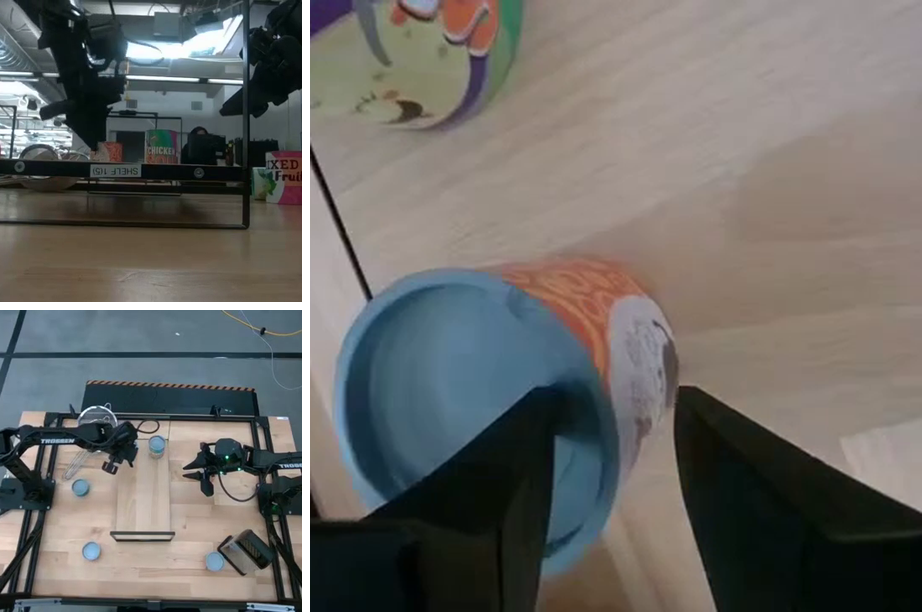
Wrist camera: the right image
Question: Am I, at my fingertips, closer than 3 cm to the orange can at pixel 522,382?
Answer: yep

